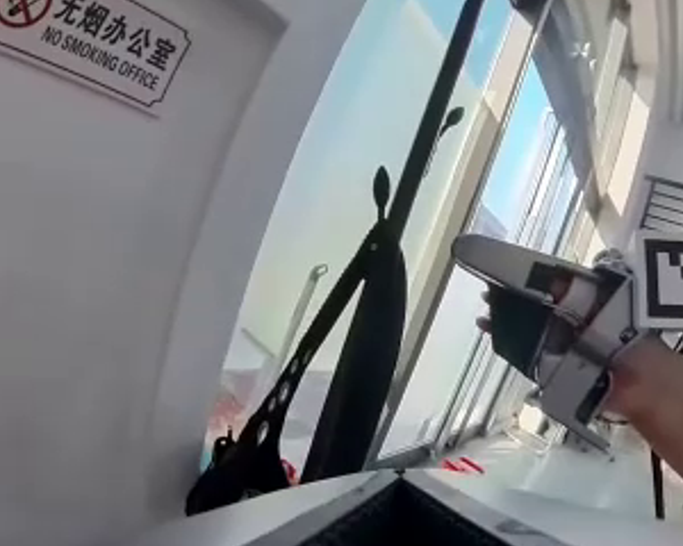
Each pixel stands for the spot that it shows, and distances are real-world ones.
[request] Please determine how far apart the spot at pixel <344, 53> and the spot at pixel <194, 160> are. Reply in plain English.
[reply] Approximately 706 millimetres.
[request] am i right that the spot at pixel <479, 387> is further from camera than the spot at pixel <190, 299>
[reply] yep
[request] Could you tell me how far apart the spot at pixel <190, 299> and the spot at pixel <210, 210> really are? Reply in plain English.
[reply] Best guess: 123 millimetres.
